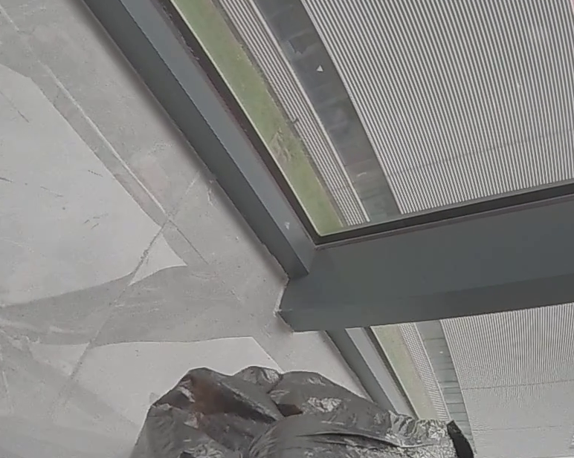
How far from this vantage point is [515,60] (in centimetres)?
38.4

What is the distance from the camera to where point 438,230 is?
556 millimetres

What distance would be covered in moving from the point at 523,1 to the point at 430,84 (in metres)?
0.136

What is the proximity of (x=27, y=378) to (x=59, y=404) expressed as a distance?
0.039 metres

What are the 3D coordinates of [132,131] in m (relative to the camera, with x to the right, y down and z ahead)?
(-0.181, -0.119, 0.430)

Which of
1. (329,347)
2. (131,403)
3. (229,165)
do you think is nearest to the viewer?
(131,403)

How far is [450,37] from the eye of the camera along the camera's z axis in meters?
0.385

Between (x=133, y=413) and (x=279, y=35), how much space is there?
1.467 ft

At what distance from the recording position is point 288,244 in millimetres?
579

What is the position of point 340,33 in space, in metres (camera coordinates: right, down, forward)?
(0.062, -0.217, 0.408)

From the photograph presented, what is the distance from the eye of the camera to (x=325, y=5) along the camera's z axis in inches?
15.34

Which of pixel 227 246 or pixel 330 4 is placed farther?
pixel 227 246

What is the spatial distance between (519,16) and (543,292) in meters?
0.325

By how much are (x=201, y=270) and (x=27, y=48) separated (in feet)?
1.090

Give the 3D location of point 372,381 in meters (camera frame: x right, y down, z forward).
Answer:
(0.192, 0.331, 0.804)

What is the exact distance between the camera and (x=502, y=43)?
37.6cm

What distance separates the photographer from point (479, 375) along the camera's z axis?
0.835 meters

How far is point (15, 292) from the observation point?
10.96 inches

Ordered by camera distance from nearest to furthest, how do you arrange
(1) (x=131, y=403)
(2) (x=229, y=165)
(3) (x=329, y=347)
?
(1) (x=131, y=403)
(2) (x=229, y=165)
(3) (x=329, y=347)

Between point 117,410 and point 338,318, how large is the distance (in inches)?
13.71

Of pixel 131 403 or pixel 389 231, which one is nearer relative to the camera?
pixel 131 403

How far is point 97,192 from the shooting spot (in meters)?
0.375

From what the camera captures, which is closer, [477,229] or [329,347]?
[477,229]
